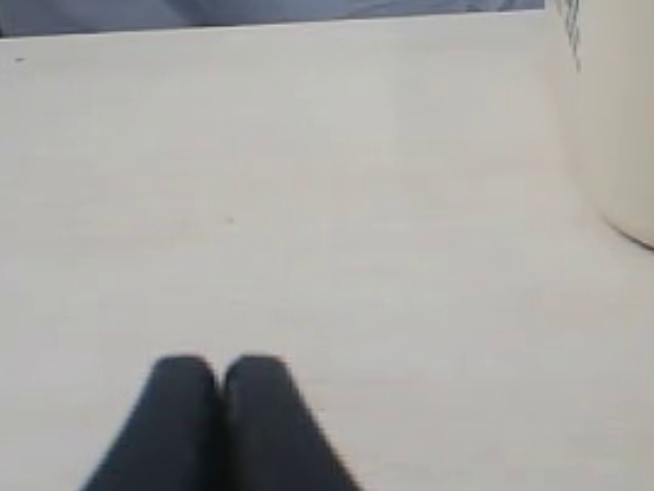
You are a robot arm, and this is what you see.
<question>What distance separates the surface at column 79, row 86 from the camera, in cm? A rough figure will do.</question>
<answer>64</answer>
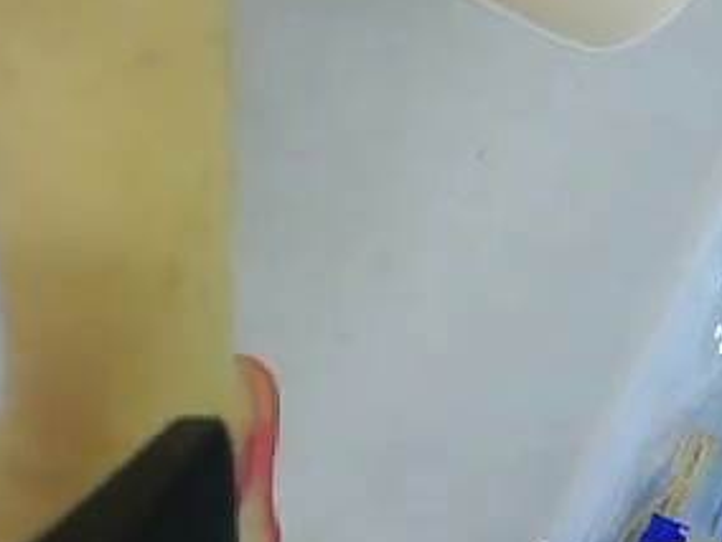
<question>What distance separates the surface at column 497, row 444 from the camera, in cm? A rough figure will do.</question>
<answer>75</answer>
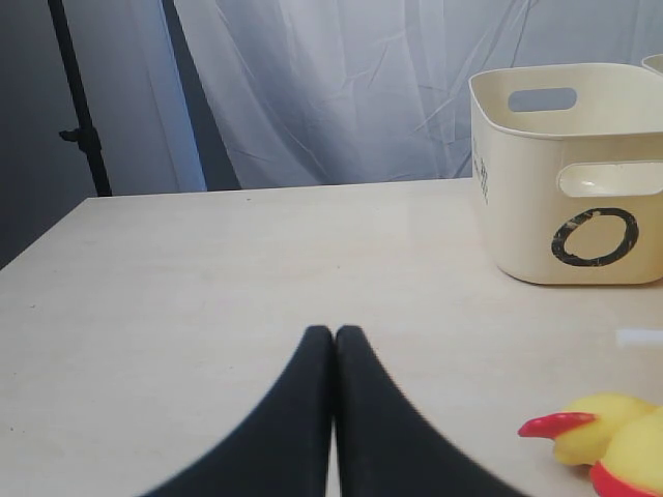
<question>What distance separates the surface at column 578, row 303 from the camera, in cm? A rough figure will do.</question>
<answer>43</answer>
